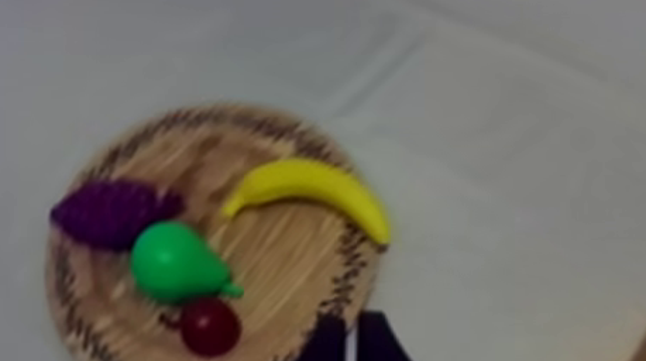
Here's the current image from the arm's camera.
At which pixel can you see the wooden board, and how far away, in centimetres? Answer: column 109, row 347, 41.1 centimeters
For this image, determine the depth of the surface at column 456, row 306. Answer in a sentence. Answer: The range from the camera to the surface at column 456, row 306 is 42.9 centimeters.
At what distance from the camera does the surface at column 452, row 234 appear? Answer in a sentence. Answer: The depth at the surface at column 452, row 234 is 46.5 centimeters.
